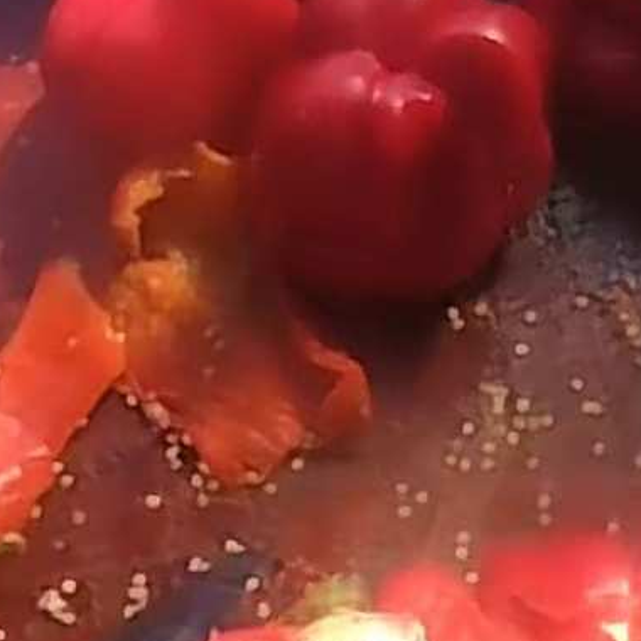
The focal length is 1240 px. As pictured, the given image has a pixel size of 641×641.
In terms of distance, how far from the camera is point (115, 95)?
40.1 cm

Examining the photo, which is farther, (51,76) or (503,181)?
(51,76)

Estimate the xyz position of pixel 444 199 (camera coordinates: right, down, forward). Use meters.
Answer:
(0.037, -0.036, 0.367)

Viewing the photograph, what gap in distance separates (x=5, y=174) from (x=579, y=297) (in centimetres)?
20.4

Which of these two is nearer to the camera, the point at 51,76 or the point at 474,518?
the point at 474,518

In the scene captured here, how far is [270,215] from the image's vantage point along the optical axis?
389 mm

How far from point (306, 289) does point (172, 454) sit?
66 mm

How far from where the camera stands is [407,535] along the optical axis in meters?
0.375

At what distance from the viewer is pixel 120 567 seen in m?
0.380

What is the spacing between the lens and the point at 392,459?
0.387 m

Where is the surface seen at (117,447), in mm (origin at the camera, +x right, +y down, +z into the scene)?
(-63, 39, 396)

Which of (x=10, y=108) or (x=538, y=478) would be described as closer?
(x=538, y=478)

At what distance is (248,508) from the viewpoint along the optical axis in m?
0.383

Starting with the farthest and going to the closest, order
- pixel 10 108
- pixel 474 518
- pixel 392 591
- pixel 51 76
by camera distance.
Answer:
pixel 10 108 > pixel 51 76 > pixel 474 518 > pixel 392 591

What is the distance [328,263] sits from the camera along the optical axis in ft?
1.243

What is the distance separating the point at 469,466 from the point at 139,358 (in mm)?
111

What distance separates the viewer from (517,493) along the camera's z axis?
380mm

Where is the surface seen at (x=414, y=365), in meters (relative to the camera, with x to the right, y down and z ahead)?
(0.030, 0.014, 0.400)

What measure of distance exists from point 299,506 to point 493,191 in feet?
0.366

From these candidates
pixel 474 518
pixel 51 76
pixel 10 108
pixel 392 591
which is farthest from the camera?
pixel 10 108

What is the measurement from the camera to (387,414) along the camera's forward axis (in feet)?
1.290

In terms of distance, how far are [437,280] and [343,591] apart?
0.106 meters
